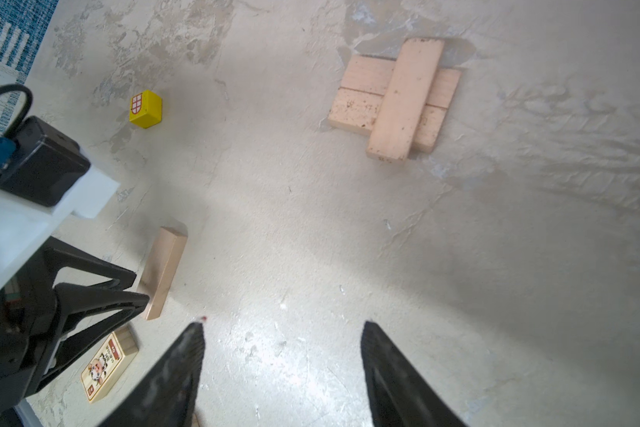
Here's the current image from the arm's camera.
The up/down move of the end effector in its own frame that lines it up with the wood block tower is 6 cm up.
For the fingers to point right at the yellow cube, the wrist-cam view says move up.
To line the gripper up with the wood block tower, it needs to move 8 cm to the right.
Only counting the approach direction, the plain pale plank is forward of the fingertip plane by 12 cm.
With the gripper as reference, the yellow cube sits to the left.
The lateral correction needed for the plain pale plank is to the left.
